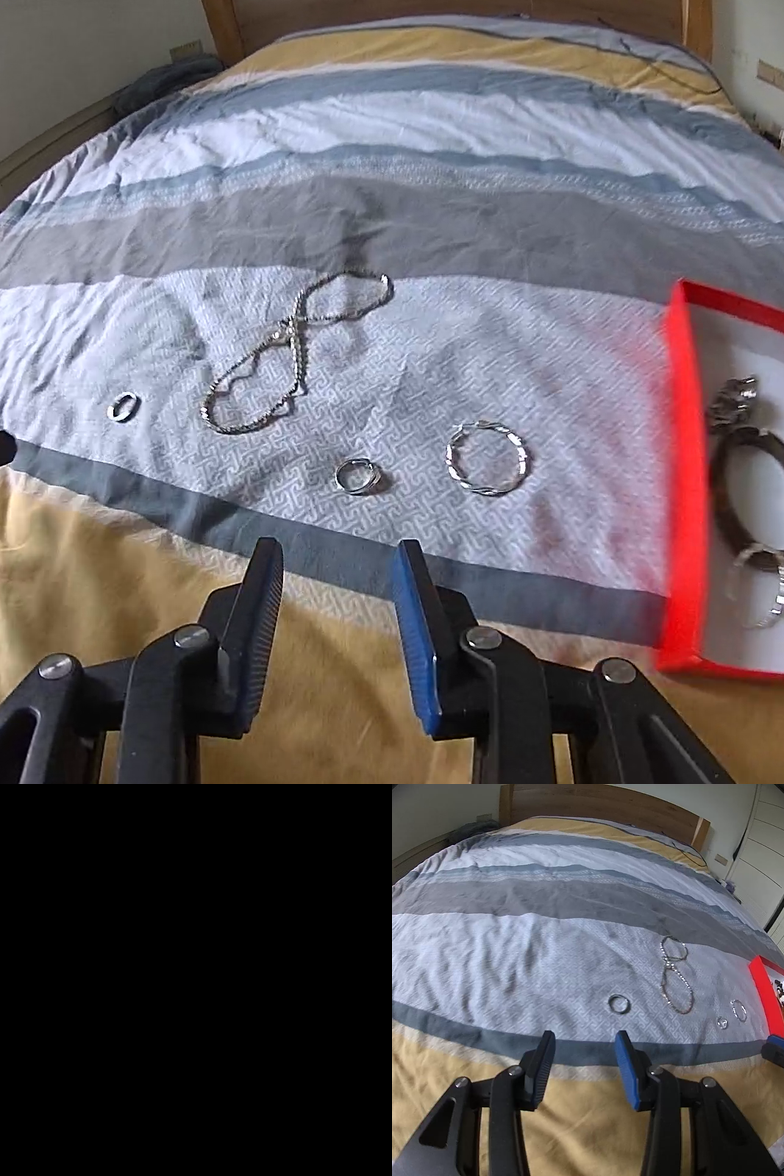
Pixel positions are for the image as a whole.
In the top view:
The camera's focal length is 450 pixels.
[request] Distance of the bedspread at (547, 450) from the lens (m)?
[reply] 0.209 meters, roughly.
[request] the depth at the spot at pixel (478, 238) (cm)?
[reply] It's about 32.5 centimeters away.
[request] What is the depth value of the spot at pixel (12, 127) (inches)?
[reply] Depth: 38.3 inches.
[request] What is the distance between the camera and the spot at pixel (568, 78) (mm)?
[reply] The depth is 812 millimeters.
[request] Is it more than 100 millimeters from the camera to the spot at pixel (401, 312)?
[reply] Yes.
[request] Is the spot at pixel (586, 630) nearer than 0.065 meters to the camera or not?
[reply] No.
